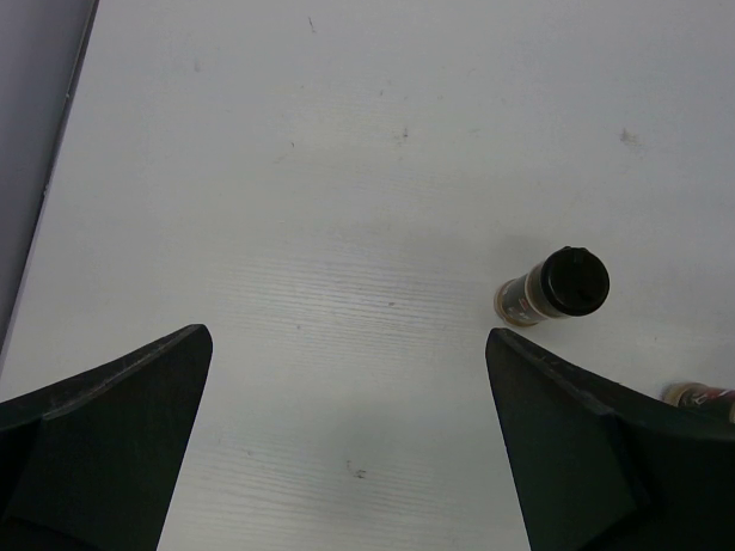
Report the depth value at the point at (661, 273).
The depth is 38 centimeters.

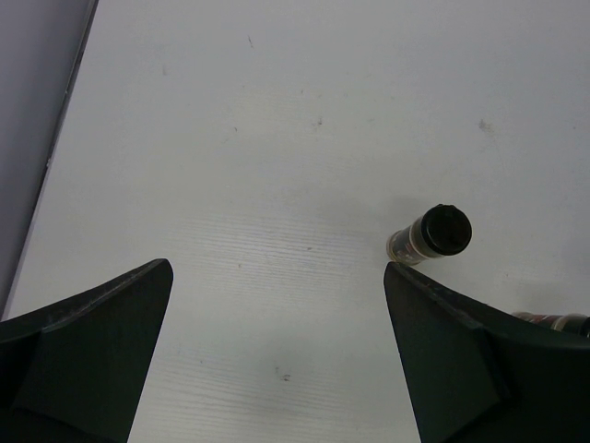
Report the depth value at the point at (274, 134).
The depth is 40 centimeters.

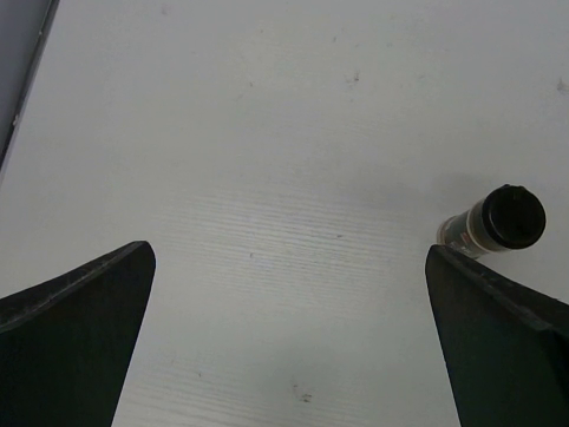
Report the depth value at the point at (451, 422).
The depth is 35 centimeters.

